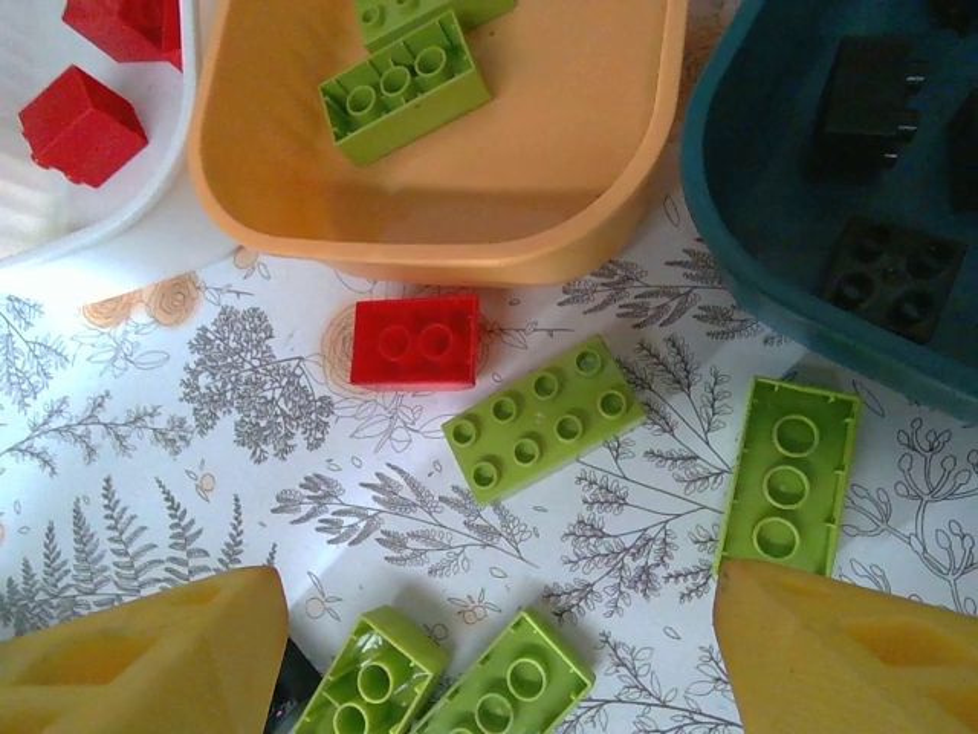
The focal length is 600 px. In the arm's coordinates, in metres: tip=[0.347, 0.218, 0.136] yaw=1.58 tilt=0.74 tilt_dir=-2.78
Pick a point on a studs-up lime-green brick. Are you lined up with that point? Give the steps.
Studs-up lime-green brick: at (521, 435)
Where the gripper would land if lowered vertically: (602, 549)
Offset right in the picture: about -0.023 m
Offset up in the picture: about 0.038 m
Picture right, in the arm's axes = (cos(yaw), sin(yaw)) = (cos(1.58), sin(1.58)) = (-0.009, 1.000)
Picture up, in the arm's axes = (-sin(yaw), cos(yaw)) = (-1.000, -0.009)
Move = offset right * picture right + offset up * picture up = -0.023 * (-0.009, 1.000) + 0.038 * (-1.000, -0.009) = (-0.038, -0.023) m
Target = tip + move = (0.347, 0.218) + (-0.038, -0.023) = (0.309, 0.195) m
Distance to move = sqrt((-0.038)^2 + (-0.023)^2) = 0.044 m
Lined up (within 0.02 m)? 0.044 >= 0.02, so no
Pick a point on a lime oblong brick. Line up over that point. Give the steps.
Lime oblong brick: at (419, 83)
Where the gripper would land if lowered vertically: (602, 549)
Offset right in the picture: about -0.058 m
Offset up in the picture: about 0.181 m
Picture right, in the arm's axes = (cos(yaw), sin(yaw)) = (cos(1.58), sin(1.58)) = (-0.009, 1.000)
Picture up, in the arm's axes = (-sin(yaw), cos(yaw)) = (-1.000, -0.009)
Move = offset right * picture right + offset up * picture up = -0.058 * (-0.009, 1.000) + 0.181 * (-1.000, -0.009) = (-0.180, -0.060) m
Target = tip + move = (0.347, 0.218) + (-0.180, -0.060) = (0.167, 0.158) m
Distance to move = sqrt((-0.180)^2 + (-0.060)^2) = 0.190 m
Lined up to begin with (within 0.02 m)? 0.190 >= 0.02, so no
